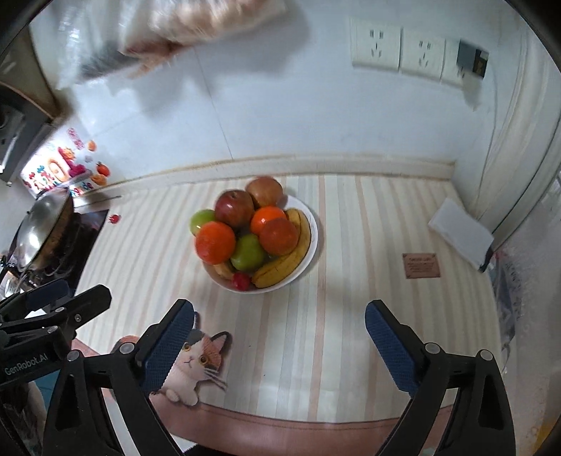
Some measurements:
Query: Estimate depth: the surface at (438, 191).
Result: 420 mm
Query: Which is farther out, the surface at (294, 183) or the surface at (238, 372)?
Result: The surface at (294, 183)
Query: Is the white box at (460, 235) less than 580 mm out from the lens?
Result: Yes
